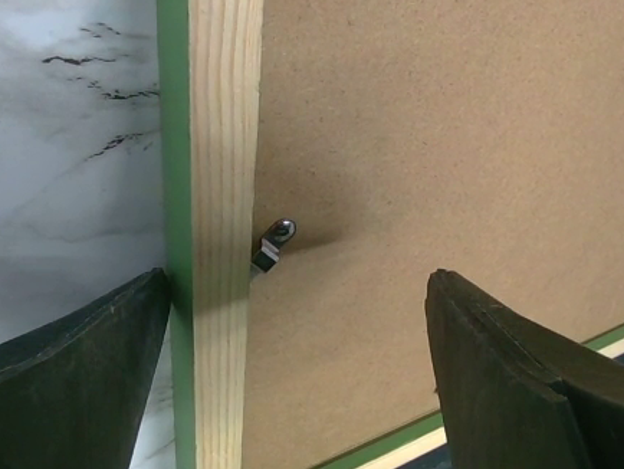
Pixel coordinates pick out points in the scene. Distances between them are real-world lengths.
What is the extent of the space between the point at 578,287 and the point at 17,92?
249mm

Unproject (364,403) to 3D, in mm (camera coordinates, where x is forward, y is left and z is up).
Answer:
(223, -21, -66)

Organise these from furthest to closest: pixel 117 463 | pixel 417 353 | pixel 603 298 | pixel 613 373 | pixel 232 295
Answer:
pixel 603 298 > pixel 417 353 > pixel 232 295 > pixel 117 463 > pixel 613 373

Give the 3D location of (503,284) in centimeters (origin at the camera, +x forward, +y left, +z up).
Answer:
(23.0, -7.9, -2.0)

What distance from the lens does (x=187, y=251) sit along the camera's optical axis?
132mm

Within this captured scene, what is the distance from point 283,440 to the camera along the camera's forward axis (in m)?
0.208

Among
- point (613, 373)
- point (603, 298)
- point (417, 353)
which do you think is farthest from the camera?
point (603, 298)

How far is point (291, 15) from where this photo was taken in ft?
0.397

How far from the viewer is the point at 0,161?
0.117 metres

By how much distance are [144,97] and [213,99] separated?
23 millimetres

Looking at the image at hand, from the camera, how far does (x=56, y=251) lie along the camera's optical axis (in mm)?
134

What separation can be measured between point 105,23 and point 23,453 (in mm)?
80

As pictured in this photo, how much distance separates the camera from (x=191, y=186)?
4.72 inches

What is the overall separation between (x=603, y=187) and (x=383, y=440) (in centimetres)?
14.2

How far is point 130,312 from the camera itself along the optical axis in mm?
125

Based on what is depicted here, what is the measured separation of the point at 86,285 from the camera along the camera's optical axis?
5.63 inches

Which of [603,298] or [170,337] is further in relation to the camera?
[603,298]

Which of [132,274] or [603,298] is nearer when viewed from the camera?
[132,274]

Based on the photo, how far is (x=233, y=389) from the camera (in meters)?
0.163

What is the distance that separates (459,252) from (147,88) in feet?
0.409

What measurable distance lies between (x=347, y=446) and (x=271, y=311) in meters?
0.096

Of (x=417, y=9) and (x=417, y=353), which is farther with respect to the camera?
(x=417, y=353)

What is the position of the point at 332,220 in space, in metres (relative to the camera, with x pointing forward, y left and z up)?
(0.161, -0.006, 0.004)
